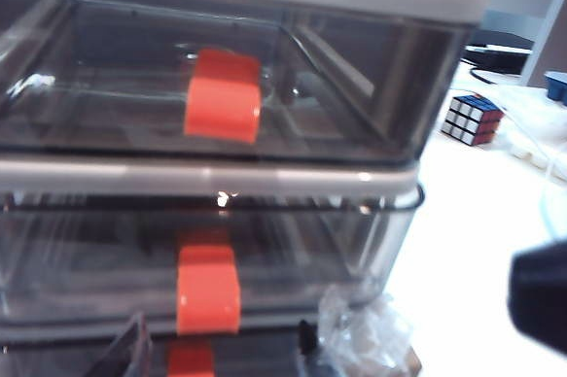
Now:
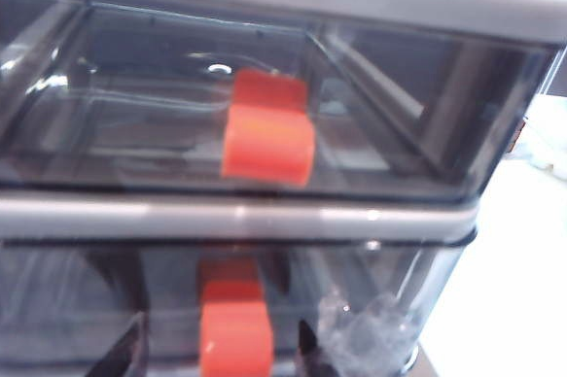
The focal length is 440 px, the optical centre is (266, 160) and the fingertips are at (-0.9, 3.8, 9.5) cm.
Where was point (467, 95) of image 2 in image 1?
[405, 73]
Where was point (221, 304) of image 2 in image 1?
[195, 262]
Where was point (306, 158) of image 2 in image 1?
[253, 117]
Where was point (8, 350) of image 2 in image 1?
[5, 309]
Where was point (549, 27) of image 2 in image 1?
[462, 9]
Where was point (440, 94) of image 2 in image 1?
[386, 75]
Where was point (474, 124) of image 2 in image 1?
[412, 99]
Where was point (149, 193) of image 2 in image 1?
[128, 156]
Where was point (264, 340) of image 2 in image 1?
[232, 292]
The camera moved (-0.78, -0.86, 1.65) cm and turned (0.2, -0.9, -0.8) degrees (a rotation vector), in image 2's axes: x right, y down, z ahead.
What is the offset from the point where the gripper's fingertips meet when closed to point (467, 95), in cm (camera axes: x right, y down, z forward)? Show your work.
In image 1: (405, 73)
Lens distortion: small
Without the rotation = (405, 73) rotated by (-0.2, 0.9, 0.8) degrees = (414, 76)
Parallax in x = 414 - 467 = -53 px
Pixels from centre = 414 - 266 = 148 px
Depth = (focal length * move right - pixels from centre * move ahead) / parallax = (440 * (-0.78) - 148 * 1.65) / (-53) = (-343.2 - 244.2) / (-53) = -587.4 / (-53) = 11.1 cm
Right of the camera = (x - centre x) * depth / focal length = (467 - 266) * 11.1 / 440 = 5.1 cm
Down from the camera = (y - centre y) * depth / focal length = (95 - 160) * 11.1 / 440 = -1.6 cm
From the fingertips = (right, down, depth) - fingertips = (5.1, -1.6, 11.1) - (-0.9, 3.8, 9.5) = (6.0, -5.4, 1.6) cm
Between the fingers? no
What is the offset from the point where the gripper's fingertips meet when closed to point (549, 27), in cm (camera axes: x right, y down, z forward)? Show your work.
In image 1: (462, 9)
Lens distortion: small
Without the rotation = (462, 9) rotated by (-0.2, 0.9, 0.8) degrees = (472, 12)
Parallax in x = 472 - 549 = -77 px
Pixels from centre = 472 - 266 = 206 px
Depth = (focal length * move right - pixels from centre * move ahead) / parallax = (440 * (-0.78) - 206 * 1.65) / (-77) = (-343.2 - 339.9) / (-77) = -683.1 / (-77) = 8.9 cm
Right of the camera = (x - centre x) * depth / focal length = (549 - 266) * 8.9 / 440 = 5.7 cm
Down from the camera = (y - centre y) * depth / focal length = (27 - 160) * 8.9 / 440 = -2.7 cm
From the fingertips = (right, down, depth) - fingertips = (5.7, -2.7, 8.9) - (-0.9, 3.8, 9.5) = (6.6, -6.5, -0.6) cm
Between the fingers? no
